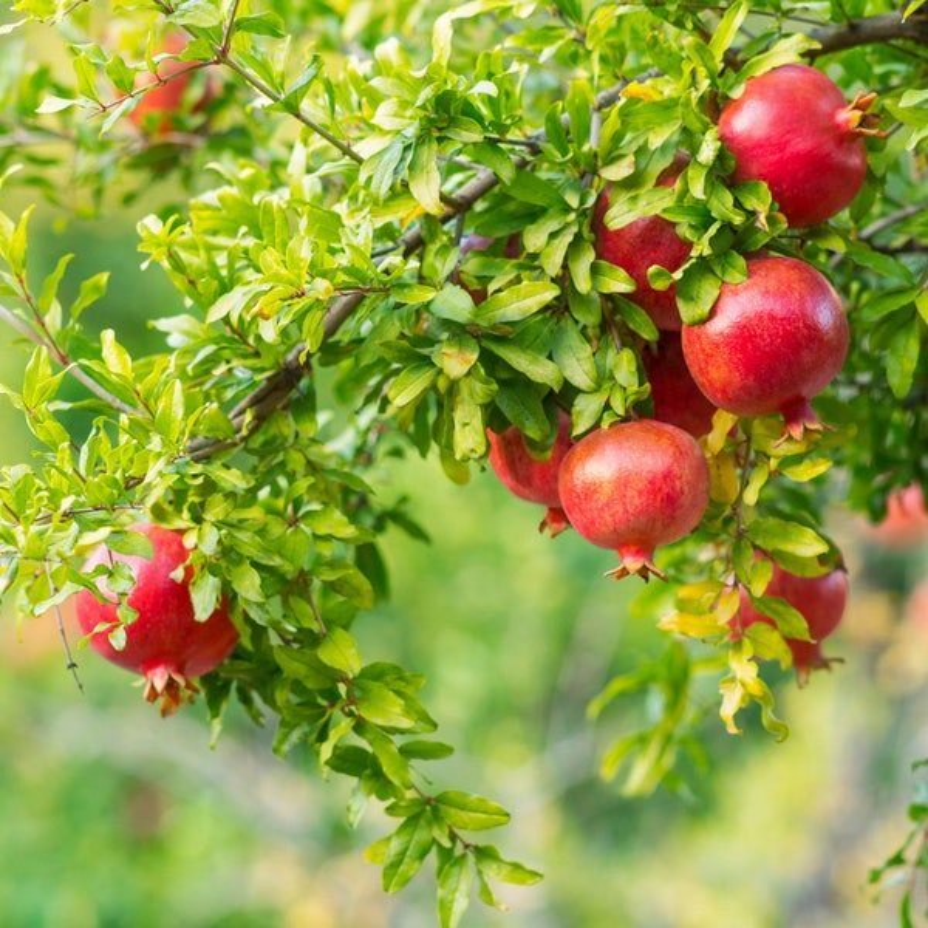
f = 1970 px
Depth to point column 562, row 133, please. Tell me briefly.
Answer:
Around 1.061 metres.
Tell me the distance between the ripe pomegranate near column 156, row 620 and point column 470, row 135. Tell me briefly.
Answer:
Looks like 0.310 metres.
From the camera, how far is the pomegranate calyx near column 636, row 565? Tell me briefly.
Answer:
About 1.010 metres.
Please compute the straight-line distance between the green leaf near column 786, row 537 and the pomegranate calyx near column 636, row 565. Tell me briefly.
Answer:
Roughly 0.100 metres in a straight line.
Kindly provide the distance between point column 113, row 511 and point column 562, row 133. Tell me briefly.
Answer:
roughly 0.312 metres
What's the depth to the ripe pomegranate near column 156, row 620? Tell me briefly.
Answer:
Roughly 1.067 metres from the viewpoint.
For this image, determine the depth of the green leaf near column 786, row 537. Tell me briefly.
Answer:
About 1.062 metres from the camera.
